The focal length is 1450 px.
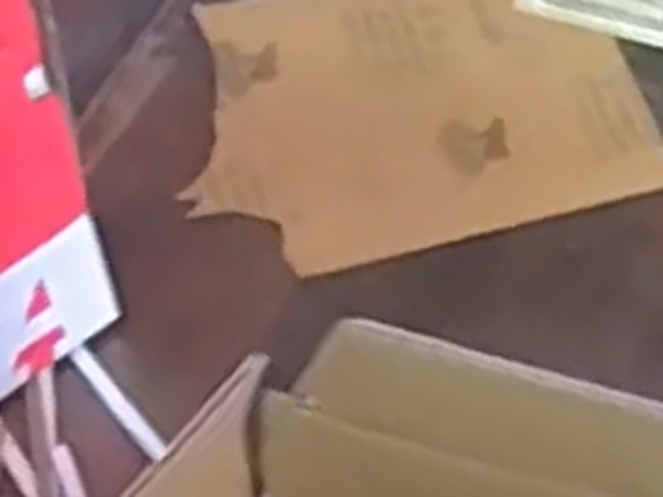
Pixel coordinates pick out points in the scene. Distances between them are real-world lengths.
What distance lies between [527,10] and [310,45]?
0.113 meters

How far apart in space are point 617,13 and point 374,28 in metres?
0.126

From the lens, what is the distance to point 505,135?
0.694 meters

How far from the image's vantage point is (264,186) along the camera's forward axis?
2.206ft

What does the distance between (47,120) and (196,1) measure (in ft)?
0.793

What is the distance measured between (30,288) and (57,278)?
0.040 feet

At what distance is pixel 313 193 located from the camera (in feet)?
2.202

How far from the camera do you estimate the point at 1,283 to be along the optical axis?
567 mm

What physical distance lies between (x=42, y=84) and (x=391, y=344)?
266 millimetres

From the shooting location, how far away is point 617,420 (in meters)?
0.271

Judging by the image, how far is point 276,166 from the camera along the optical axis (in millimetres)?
678

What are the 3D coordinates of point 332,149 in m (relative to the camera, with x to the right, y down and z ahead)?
(0.001, -0.047, 0.687)

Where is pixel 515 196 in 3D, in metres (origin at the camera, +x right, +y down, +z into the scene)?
(0.086, -0.025, 0.680)

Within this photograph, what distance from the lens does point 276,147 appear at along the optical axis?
0.686m

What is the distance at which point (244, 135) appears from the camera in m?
0.693

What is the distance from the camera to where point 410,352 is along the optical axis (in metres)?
0.270

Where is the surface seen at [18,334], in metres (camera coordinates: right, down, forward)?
(-0.124, 0.034, 0.591)

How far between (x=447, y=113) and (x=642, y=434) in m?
0.441
